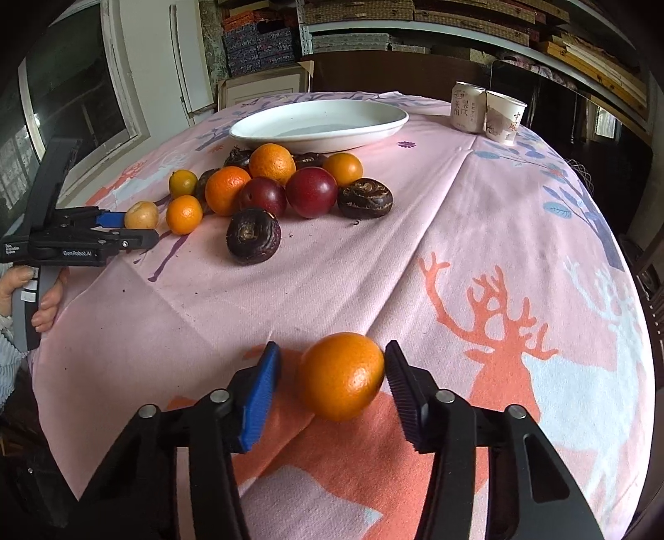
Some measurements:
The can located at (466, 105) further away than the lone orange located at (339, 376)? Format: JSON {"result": true}
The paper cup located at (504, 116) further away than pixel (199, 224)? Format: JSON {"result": true}
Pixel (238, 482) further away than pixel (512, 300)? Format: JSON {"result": false}
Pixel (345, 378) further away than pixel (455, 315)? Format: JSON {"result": false}
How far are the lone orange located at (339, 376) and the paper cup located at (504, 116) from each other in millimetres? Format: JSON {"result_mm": 439}
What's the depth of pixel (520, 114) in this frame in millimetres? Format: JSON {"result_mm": 257}
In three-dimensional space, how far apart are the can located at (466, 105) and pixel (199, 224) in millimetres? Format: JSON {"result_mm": 432}
